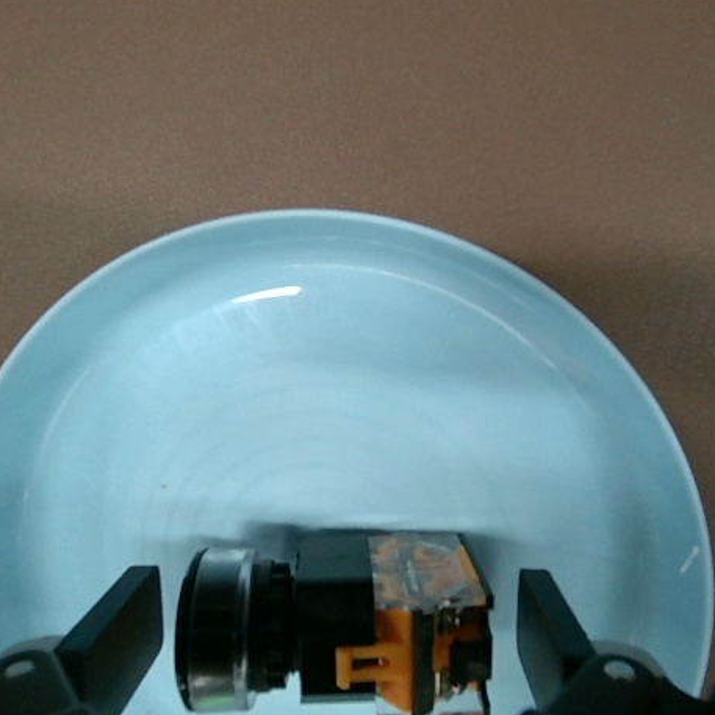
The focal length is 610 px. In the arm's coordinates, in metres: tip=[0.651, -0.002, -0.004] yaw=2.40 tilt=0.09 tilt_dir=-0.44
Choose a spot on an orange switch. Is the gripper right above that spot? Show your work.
Orange switch: at (373, 620)
Where the gripper would land: (339, 602)
Offset right in the picture ≈ 0.013 m
Offset up in the picture ≈ 0.014 m, after correcting for the viewing angle (in raw pixels, the point is below the landing spot)
Picture right, in the arm's axes = (cos(yaw), sin(yaw)) = (cos(2.40), sin(2.40)) = (-0.737, 0.675)
Picture up, in the arm's axes = (-sin(yaw), cos(yaw)) = (-0.675, -0.737)
Move = offset right * picture right + offset up * picture up = 0.013 * (-0.737, 0.675) + 0.014 * (-0.675, -0.737) = (-0.019, -0.002) m
Target = tip + move = (0.651, -0.002) + (-0.019, -0.002) = (0.632, -0.004) m
Length of the move = sqrt((-0.019)^2 + (-0.002)^2) = 0.019 m
Lined up (within 0.02 m)? 0.019 < 0.02, so yes
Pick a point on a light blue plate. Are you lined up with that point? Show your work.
Light blue plate: at (326, 366)
Where the gripper would land: (339, 602)
Offset right in the picture ≈ 0.000 m
Offset up in the picture ≈ 0.065 m
Picture right, in the arm's axes = (cos(yaw), sin(yaw)) = (cos(2.40), sin(2.40)) = (-0.737, 0.675)
Picture up, in the arm's axes = (-sin(yaw), cos(yaw)) = (-0.675, -0.737)
Move = offset right * picture right + offset up * picture up = 0.000 * (-0.737, 0.675) + 0.065 * (-0.675, -0.737) = (-0.044, -0.048) m
Target = tip + move = (0.651, -0.002) + (-0.044, -0.048) = (0.607, -0.050) m
Length of the move = sqrt((-0.044)^2 + (-0.048)^2) = 0.065 m
Lined up (within 0.02 m)? 0.065 >= 0.02, so no
